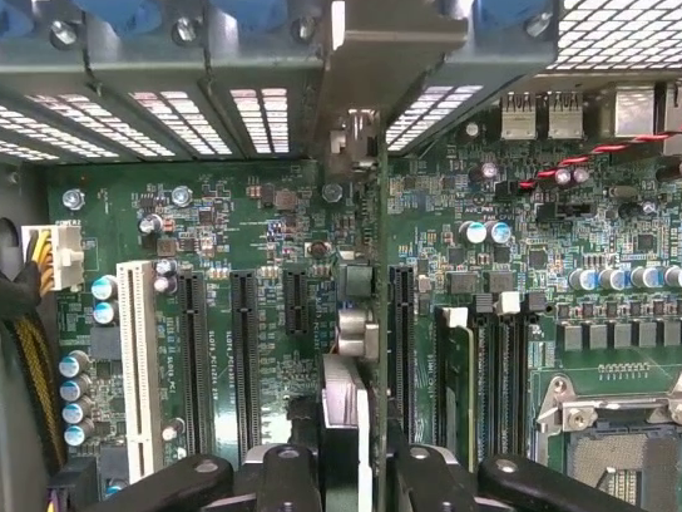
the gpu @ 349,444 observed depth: 12.0 cm
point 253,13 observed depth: 7.9 cm
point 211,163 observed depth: 19.1 cm
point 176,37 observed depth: 8.3 cm
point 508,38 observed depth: 8.8 cm
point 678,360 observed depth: 21.2 cm
